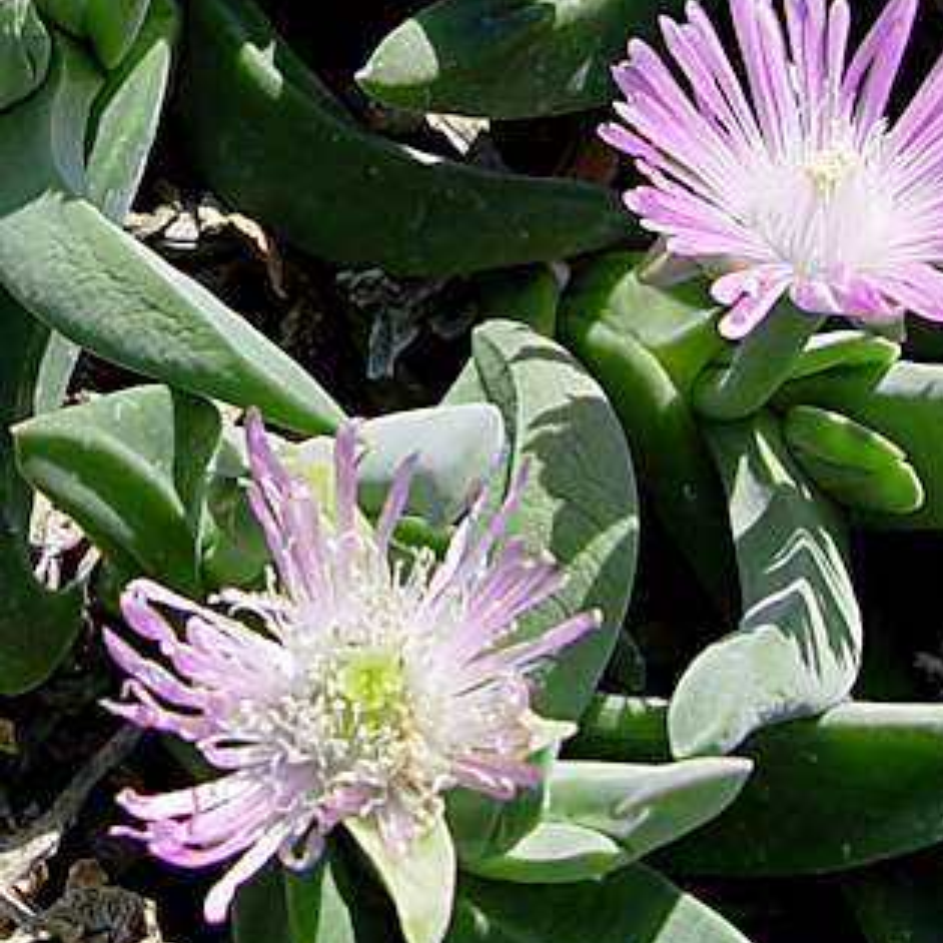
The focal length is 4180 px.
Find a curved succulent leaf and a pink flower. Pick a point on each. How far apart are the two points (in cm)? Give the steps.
Curved succulent leaf: pixel (941, 773), depth: about 37.1 cm
Pink flower: pixel (334, 677), depth: about 34.5 cm
Offset across the image: about 5.2 cm
Depth offset = 37.1 - 34.5 = 2.6 cm
Distance = sqrt(offset across the image^2 + depth offset^2) = sqrt(5.2^2 + 2.6^2) = 5.8 cm
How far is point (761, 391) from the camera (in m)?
0.381
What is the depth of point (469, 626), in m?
0.347
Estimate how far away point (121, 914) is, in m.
0.382
